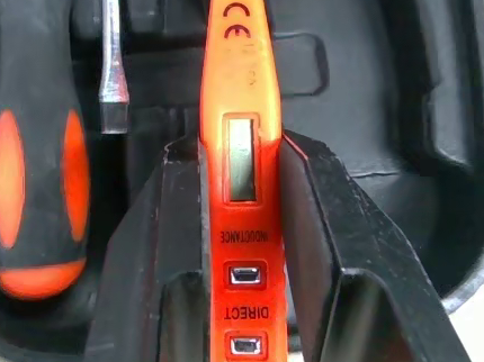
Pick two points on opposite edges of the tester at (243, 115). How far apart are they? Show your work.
True span: about 1.6 cm
Opposite edges: (202, 117), (281, 115)
Span in the image = sqrt((281 - 202)^2 + (117 - 115)^2) = 79 px
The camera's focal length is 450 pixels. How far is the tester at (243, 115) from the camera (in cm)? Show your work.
Distance from the camera = focal length * true span / span in the image = 450 * 1.6 / 79 = 9.1 cm
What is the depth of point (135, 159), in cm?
12.0
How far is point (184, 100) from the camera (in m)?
0.128
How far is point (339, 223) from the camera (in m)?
0.064
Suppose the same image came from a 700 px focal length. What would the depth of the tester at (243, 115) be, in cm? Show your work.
Distance from the camera = focal length * true span / span in the image = 700 * 1.6 / 79 = 14.2 cm
